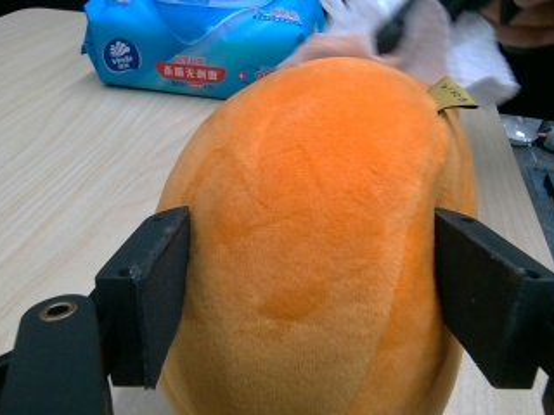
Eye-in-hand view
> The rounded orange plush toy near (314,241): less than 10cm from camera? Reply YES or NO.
YES
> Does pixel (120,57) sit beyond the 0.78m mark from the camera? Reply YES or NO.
NO
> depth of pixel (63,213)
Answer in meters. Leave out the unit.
0.226
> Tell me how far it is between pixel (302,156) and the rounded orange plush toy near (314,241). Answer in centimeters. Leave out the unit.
2.0
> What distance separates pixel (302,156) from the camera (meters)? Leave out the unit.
0.085
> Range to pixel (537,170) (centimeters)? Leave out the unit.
137.6
